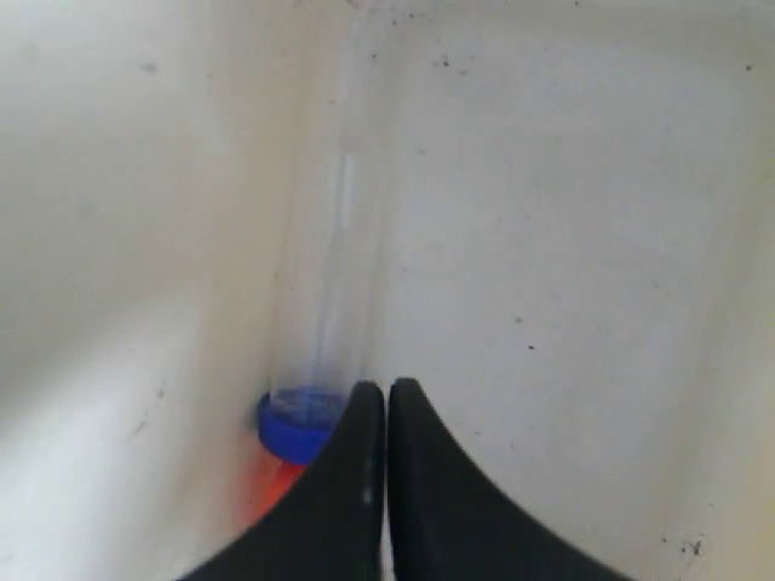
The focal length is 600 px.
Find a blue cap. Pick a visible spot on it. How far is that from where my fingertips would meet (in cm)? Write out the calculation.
Where the fingertips would meet: pixel (383, 423), depth ≈ 12.0 cm
Blue cap: pixel (294, 435), depth ≈ 20.7 cm
Ahead = object depth - fingertip depth = 20.7 - 12.0 = 8.7 cm
Right of the fingertips ≈ -3.1 cm
Down from the fingertips ≈ 2.7 cm
Distance = √(ahead² + right² + down²) = √(8.7² + (-3.1)² + 2.7²) = 9.6 cm
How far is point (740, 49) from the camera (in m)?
0.162
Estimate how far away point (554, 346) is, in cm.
19.1
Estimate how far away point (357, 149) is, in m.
0.197
